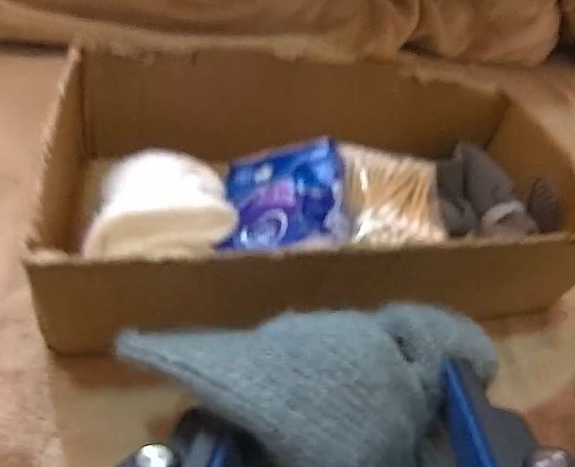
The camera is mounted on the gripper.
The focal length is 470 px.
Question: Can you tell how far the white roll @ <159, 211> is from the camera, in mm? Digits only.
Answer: 146

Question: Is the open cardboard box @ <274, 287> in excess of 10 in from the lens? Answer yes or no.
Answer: No.

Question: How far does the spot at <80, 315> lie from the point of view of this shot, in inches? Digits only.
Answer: 5.6

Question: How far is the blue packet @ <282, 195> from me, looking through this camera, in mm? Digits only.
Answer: 204

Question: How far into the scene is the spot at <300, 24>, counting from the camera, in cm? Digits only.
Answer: 38.4

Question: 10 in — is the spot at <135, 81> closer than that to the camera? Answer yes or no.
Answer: Yes.

